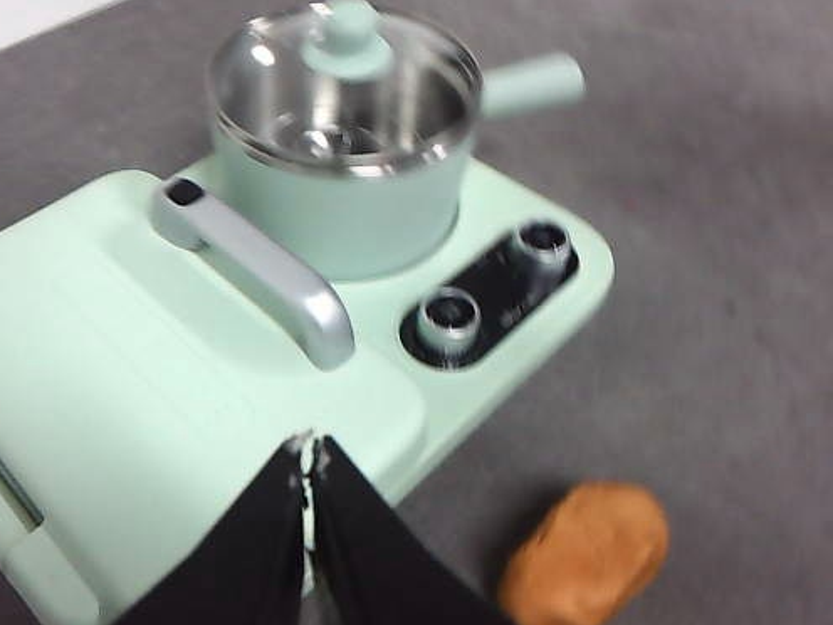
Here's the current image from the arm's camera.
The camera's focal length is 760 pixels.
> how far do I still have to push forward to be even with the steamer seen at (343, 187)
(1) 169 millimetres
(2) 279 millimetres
(2)
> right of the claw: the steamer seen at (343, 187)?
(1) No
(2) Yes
(2)
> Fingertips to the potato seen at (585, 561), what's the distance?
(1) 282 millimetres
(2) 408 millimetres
(1)
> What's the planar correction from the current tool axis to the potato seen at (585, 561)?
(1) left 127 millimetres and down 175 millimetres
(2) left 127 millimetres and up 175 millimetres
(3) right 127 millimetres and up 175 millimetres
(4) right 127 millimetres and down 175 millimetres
(4)
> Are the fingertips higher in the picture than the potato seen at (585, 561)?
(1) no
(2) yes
(2)
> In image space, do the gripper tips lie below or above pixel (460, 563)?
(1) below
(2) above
(2)
